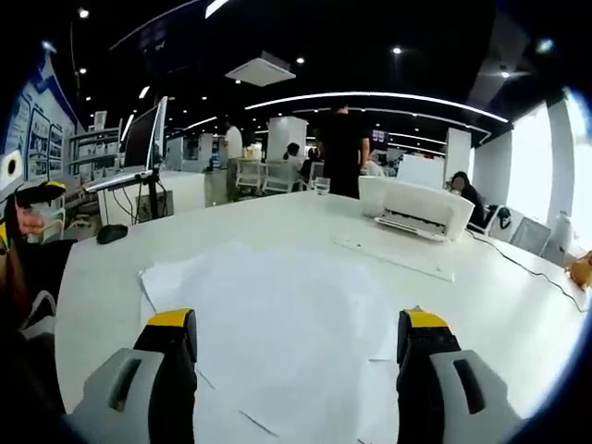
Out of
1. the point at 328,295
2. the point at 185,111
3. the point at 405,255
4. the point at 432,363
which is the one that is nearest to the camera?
the point at 432,363

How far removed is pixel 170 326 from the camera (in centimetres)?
7.0

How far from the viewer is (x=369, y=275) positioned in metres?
0.31

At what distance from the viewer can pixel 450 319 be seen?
19.0 cm

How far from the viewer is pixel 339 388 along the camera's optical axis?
12.5cm

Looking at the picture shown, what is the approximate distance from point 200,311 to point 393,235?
509 millimetres

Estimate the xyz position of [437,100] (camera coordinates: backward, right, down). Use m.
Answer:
(-2.407, 2.717, -2.394)

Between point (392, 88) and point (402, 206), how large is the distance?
379.5 centimetres

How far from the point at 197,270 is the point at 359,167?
1.79 m

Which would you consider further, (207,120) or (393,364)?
(207,120)

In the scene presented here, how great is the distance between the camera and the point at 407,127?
449.5 cm

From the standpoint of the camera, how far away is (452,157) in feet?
12.10

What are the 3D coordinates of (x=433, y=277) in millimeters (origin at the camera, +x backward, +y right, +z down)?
(-299, 264, 102)

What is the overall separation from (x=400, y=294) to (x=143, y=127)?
2.966 ft

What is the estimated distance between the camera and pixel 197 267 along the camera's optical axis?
290 mm

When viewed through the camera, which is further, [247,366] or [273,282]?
[273,282]

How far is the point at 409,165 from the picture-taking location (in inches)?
30.36

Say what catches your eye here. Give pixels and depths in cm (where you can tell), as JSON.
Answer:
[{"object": "thin strip", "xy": [393, 257], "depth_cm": 37.9}, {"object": "white printer", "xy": [416, 211], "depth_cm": 58.2}, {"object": "glass", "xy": [321, 186]}, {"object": "cable", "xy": [519, 264]}, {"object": "monitor", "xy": [148, 139], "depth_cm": 47.5}]
